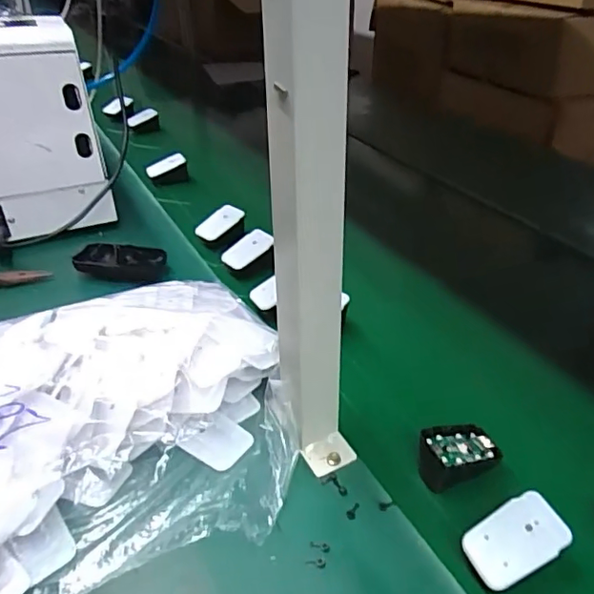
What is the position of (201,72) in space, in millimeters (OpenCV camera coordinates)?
(-319, -767, 1827)

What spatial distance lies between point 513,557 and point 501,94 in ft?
4.577

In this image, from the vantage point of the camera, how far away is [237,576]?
0.399 metres

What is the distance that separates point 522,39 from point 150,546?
1.633m

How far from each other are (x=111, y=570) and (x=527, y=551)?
0.292 metres

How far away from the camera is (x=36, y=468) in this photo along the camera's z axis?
432 mm

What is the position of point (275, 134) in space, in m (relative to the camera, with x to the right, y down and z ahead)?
(-0.021, -0.169, 0.550)

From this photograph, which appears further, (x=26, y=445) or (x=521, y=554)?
(x=26, y=445)

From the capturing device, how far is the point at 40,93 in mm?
705

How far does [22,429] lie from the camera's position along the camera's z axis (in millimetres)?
441

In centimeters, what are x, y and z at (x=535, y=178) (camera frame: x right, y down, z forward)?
(67.4, -33.4, 142.3)

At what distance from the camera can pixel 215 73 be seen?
182.1 cm

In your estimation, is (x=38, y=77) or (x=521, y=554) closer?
(x=521, y=554)

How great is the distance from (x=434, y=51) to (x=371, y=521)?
1.833 metres

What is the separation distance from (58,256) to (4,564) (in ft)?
1.531

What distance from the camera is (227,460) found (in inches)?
19.20

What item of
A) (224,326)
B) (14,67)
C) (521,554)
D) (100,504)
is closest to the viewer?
(521,554)

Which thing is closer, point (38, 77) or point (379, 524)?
point (379, 524)

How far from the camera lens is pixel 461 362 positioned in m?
0.578

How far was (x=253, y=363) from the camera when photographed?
49.6cm

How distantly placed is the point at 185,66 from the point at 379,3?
2.535 ft

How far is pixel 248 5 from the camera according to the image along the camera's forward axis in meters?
1.821

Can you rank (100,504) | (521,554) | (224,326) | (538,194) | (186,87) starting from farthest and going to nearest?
(186,87) > (538,194) > (224,326) > (100,504) > (521,554)
